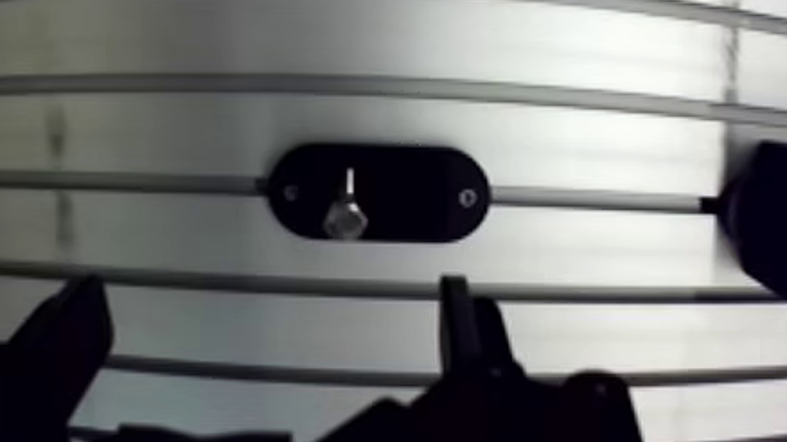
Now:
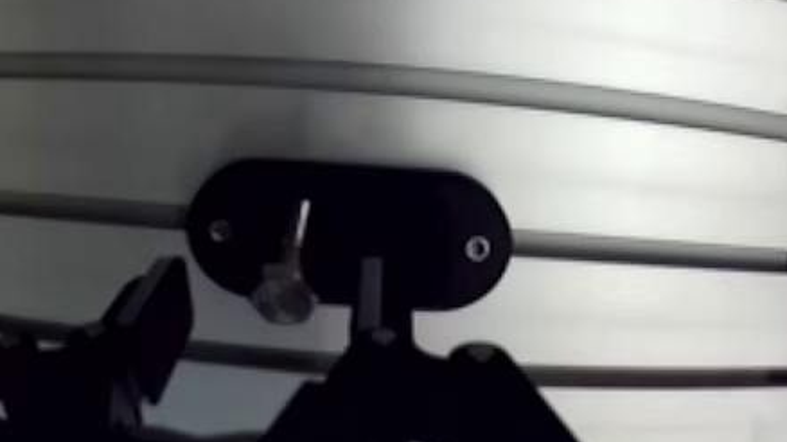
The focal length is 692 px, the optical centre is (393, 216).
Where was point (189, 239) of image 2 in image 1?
[270, 201]
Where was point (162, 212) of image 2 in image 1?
[248, 183]
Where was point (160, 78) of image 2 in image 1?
[246, 90]
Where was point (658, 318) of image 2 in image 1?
[601, 249]
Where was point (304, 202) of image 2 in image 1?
[350, 169]
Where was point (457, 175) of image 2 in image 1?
[452, 150]
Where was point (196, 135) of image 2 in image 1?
[273, 129]
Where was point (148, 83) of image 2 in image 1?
[238, 94]
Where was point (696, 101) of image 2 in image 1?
[614, 92]
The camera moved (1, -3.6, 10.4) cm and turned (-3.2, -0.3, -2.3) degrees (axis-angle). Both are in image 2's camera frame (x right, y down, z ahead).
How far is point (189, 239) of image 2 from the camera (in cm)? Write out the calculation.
Match in image 1: (270, 201)
Lens distortion: small
With the camera's turn undone = (270, 201) rotated by (3.2, 0.3, 2.3) degrees = (275, 157)
Shift in x = 275 - 189 = 86 px
Pixels from centre = 275 - 393 = -118 px
Depth = (focal length × move right - pixels from centre × move ahead) / shift = (692 × 1 - (-118) × 10.4) / 86 = (692 - (-1227.2)) / 86 = 1919.2 / 86 = 22.3 cm
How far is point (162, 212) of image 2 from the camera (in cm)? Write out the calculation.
Match in image 1: (248, 183)
Lens distortion: too large to triangulate
Estimated depth ≈ 22.9 cm
